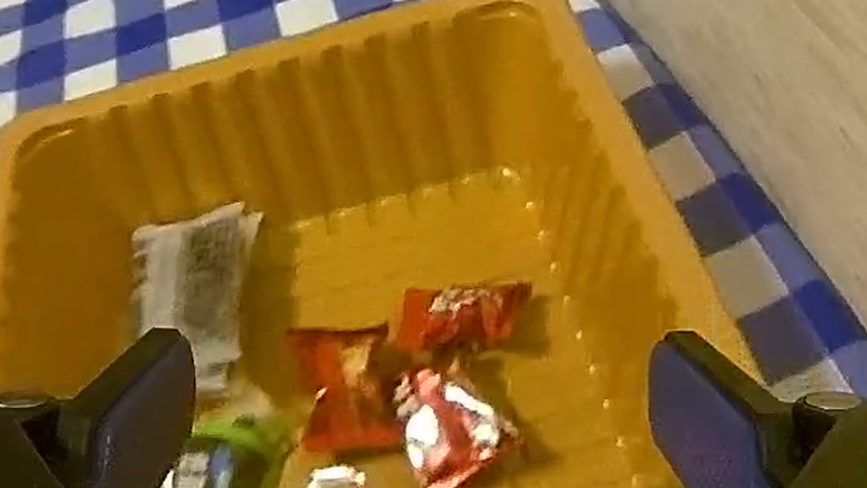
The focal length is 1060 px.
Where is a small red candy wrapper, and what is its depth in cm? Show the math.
Pixel: (443, 321)
Edges: (398, 325), (516, 316)
Apparent size = √((516 - 398)² + (325 - 316)²) = 118 px
True size ≈ 3.8 cm
Distance = focal length × true size / apparent size = 1060 × 3.8 / 118 = 34.1 cm
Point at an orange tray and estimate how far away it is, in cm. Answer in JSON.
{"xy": [451, 137], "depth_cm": 38.9}
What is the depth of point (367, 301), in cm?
36.3
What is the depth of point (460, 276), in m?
0.363
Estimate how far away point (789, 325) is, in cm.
32.3
